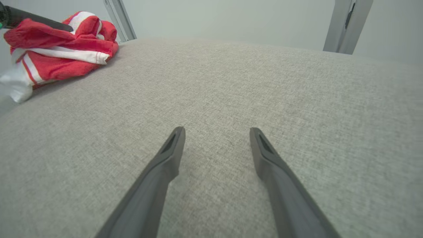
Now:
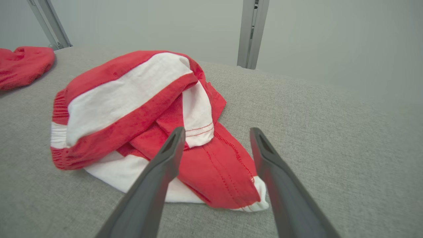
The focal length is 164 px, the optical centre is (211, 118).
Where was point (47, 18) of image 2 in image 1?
[118, 15]
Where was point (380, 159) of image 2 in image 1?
out of view
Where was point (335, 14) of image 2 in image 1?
out of view
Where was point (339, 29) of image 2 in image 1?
out of view
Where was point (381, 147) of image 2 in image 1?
out of view
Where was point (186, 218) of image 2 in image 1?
out of view
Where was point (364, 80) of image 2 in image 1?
out of view
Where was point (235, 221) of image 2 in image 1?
out of view
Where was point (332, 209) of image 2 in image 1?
out of view
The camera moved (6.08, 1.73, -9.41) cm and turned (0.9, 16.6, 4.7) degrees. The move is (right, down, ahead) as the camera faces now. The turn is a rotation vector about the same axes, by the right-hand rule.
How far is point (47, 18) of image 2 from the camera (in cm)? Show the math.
In image 1: (118, 15)
Lens distortion: too large to triangulate
Estimated depth: about 78.4 cm
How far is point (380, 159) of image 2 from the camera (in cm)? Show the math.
In image 1: out of view, so can't triangulate
Estimated depth: about 17.0 cm
